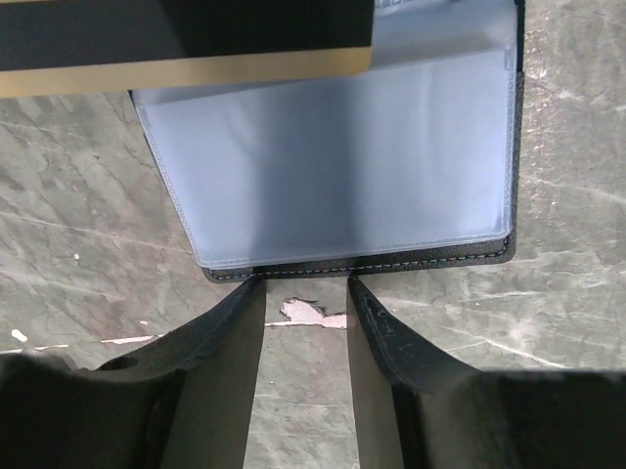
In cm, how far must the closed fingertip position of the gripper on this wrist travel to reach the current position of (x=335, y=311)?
1.7

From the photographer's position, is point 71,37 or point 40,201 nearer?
point 71,37

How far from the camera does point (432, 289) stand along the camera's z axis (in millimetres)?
148

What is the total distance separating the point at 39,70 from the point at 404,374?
0.082 m

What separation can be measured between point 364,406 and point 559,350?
0.357 feet

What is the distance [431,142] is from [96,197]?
0.359ft

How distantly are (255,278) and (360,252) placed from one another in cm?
3.6

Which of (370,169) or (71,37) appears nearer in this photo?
(71,37)

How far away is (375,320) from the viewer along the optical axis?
0.328ft

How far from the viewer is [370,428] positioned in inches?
3.06

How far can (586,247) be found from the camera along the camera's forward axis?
133mm

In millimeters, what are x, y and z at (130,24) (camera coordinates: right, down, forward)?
(-30, -35, 71)

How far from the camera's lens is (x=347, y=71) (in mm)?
78

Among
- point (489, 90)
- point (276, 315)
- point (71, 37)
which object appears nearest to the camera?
point (71, 37)

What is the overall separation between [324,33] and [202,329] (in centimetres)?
6.6

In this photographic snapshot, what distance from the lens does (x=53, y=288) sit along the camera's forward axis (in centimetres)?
16.7

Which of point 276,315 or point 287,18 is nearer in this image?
point 287,18

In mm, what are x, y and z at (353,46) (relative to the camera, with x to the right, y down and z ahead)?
(7, -34, 75)

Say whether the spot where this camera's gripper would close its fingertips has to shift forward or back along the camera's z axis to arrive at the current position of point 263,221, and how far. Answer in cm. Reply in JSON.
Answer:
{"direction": "back", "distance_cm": 2.3}

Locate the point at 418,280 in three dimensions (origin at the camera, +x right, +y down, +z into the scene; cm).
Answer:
(3.7, 1.6, 14.7)

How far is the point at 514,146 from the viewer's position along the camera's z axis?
11.8 centimetres

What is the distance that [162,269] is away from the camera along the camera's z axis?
0.156m

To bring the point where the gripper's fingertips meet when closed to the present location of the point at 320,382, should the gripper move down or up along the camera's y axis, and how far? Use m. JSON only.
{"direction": "down", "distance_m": 0.045}

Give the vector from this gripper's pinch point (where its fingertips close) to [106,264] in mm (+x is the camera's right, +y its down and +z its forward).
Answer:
(-74, -7, 9)

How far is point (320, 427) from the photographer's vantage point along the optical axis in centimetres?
19.8

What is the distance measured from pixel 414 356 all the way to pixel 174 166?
3.25 inches

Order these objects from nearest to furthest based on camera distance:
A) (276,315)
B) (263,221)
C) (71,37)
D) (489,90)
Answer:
(71,37), (489,90), (263,221), (276,315)
